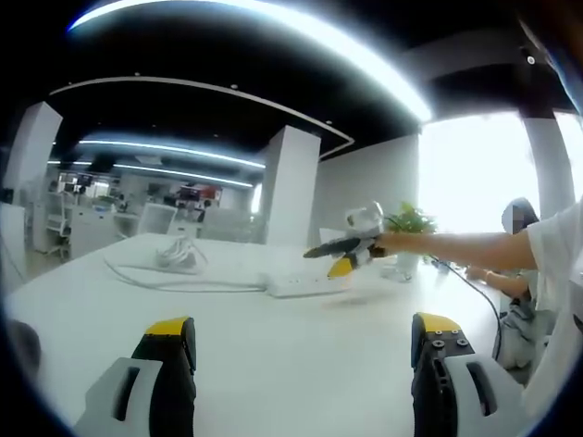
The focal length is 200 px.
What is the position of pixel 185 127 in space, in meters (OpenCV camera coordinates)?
(-2.164, -1.868, 3.262)

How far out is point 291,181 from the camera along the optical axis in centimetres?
313.5

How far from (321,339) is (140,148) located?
233.18 inches

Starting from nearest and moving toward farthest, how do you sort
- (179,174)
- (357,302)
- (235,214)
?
(357,302) → (235,214) → (179,174)

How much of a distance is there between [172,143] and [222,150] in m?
1.338

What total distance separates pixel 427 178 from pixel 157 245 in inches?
107.70

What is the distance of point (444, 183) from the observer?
1.806m

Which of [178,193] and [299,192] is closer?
[299,192]

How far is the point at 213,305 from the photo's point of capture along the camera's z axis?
0.242 meters

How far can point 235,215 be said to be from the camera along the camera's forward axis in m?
1.315

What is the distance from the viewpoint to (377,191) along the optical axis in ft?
9.501

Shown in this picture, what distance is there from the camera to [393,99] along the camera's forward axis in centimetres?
192.5

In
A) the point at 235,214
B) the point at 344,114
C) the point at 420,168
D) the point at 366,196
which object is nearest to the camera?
the point at 235,214

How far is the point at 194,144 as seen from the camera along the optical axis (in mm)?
4033

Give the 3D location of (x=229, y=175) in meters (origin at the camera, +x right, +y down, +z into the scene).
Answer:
(-1.710, -1.182, 5.099)

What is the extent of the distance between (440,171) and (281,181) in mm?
2327

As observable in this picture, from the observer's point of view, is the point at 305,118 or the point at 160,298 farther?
the point at 305,118

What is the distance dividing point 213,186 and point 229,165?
28.81 inches

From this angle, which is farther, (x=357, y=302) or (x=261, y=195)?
(x=261, y=195)

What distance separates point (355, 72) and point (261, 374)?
8.193ft

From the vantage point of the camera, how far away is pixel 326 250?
1.541 feet

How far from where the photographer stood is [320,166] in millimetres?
4590

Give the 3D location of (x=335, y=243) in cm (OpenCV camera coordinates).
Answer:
(10.7, 6.0, 46.9)
